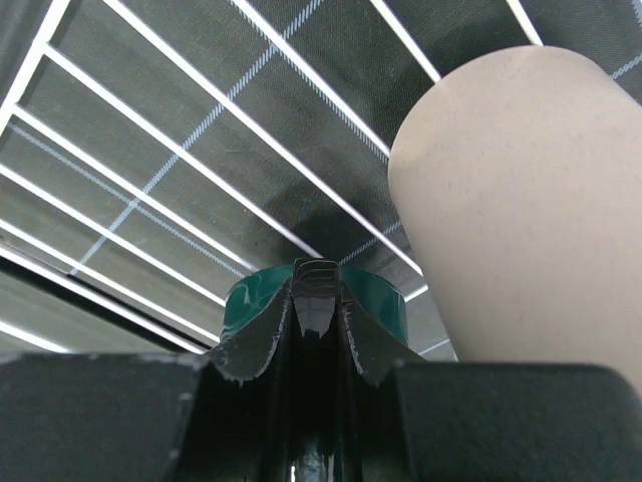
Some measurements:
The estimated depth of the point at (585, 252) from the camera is 9 cm.
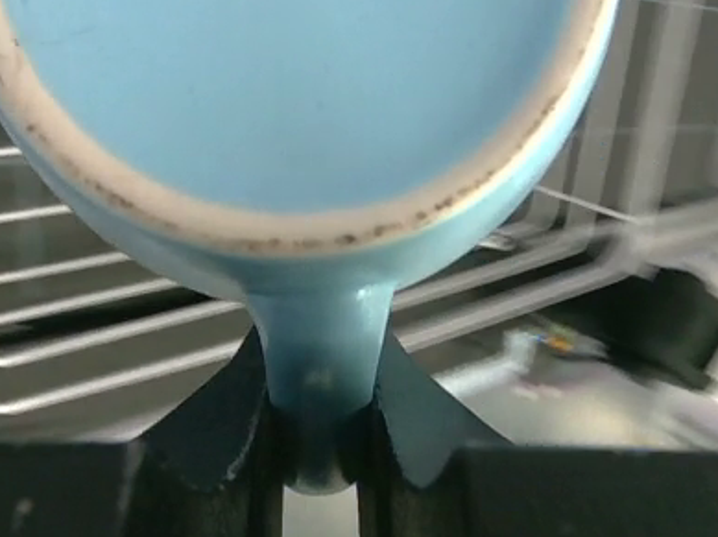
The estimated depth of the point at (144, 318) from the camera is 41 cm.
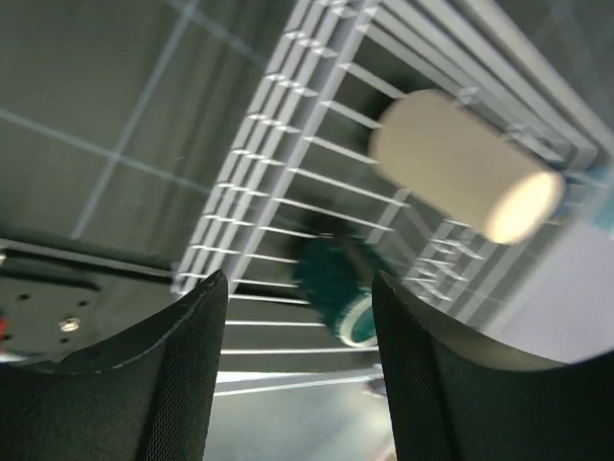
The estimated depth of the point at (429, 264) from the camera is 56 cm.
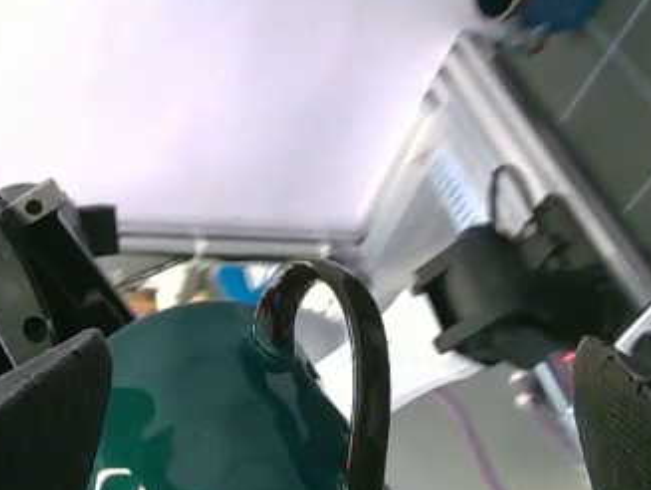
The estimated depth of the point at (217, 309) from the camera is 23 cm.
